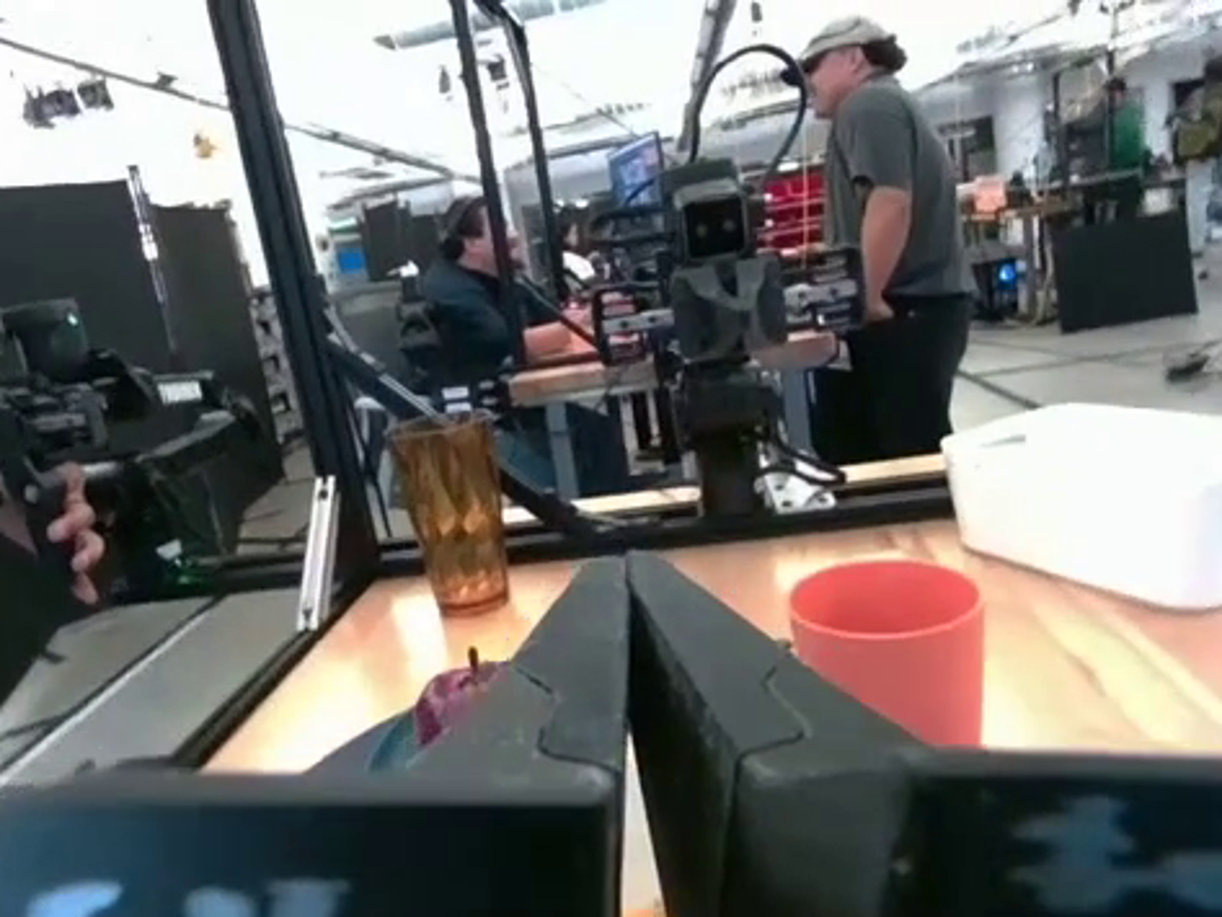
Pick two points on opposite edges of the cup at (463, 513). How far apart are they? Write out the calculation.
Actual span ≈ 7.1 cm
Endpoints: (412, 519), (500, 509)
Span in pixels = √((500 - 412)² + (519 - 509)²) = 89 px
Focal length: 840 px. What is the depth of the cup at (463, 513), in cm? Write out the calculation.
Distance = focal length · actual span / span in pixels = 840 · 7.1 / 89 = 67.0 cm
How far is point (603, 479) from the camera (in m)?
2.463
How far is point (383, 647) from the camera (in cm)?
66.4
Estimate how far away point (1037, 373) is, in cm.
478.1
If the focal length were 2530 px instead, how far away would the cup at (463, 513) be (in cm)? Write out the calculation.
Distance = focal length · actual span / span in pixels = 2530 · 7.1 / 89 = 201.8 cm
